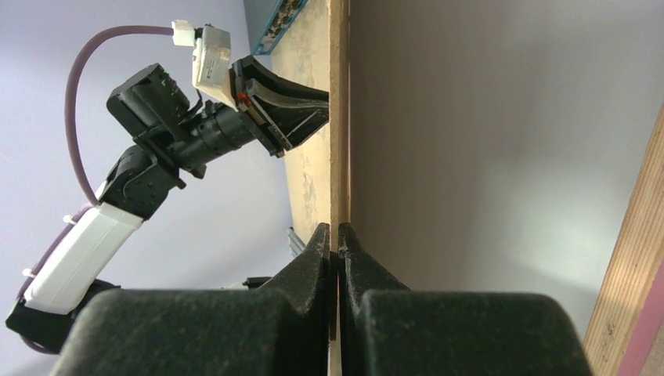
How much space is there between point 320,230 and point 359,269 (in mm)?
41

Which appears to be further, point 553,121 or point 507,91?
point 507,91

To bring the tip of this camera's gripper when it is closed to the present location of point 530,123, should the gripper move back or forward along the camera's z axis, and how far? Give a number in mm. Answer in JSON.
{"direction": "forward", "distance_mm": 32}

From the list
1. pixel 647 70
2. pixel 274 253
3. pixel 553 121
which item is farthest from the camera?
pixel 274 253

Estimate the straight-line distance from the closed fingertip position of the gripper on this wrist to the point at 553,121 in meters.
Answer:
0.123

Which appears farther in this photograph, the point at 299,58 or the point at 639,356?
the point at 299,58

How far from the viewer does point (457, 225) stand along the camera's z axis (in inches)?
10.11

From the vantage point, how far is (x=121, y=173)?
38.0 centimetres

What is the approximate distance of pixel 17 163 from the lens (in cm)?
69.0

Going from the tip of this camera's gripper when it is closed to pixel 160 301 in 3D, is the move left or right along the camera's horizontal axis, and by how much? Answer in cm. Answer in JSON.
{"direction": "left", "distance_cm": 1.6}

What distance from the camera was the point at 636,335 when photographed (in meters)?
0.148

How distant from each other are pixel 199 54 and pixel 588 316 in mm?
350

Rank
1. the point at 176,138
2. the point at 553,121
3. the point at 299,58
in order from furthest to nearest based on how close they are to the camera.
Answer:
the point at 299,58, the point at 176,138, the point at 553,121

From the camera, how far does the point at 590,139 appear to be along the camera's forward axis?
154 millimetres

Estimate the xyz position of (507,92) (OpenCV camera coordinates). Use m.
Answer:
(0.097, -0.058, 0.193)

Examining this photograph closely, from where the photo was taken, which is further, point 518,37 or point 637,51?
point 518,37

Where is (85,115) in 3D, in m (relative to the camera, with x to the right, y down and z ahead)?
(-0.539, -0.167, 0.716)

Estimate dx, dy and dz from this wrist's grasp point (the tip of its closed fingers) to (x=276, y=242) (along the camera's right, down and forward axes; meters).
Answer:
(-0.165, 0.115, 0.761)

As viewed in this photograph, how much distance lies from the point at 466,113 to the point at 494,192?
0.181 feet

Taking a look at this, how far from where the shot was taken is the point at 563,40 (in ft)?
0.518

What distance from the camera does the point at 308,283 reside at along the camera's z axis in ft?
0.265

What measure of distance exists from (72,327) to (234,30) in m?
0.667

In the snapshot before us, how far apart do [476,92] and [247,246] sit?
30.38 inches

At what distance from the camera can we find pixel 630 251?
145mm

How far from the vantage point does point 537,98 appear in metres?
0.176

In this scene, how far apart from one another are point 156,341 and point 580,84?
0.189 metres

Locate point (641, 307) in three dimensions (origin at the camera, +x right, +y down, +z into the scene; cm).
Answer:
(13.0, 4.9, 14.4)
